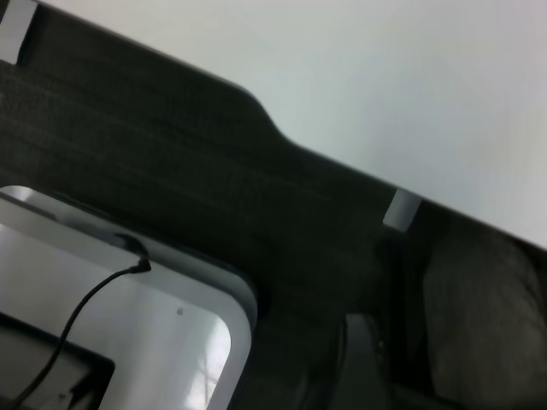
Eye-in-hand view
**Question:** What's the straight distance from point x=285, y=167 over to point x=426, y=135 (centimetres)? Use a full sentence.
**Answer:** The 3D distance between point x=285, y=167 and point x=426, y=135 comes to 87.4 centimetres.

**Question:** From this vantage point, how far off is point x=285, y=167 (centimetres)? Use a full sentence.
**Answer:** Seen from the camera, point x=285, y=167 lies at a depth of 129.5 centimetres.

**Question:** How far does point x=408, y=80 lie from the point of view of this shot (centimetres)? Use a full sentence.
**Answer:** Seen from the camera, point x=408, y=80 lies at a depth of 42.4 centimetres.

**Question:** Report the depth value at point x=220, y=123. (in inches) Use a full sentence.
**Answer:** The estimated depth of point x=220, y=123 from the camera is 50.7 inches.

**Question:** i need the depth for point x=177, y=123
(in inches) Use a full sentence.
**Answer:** The range from the camera to point x=177, y=123 is 50.1 inches.

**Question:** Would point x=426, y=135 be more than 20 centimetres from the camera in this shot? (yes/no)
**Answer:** yes

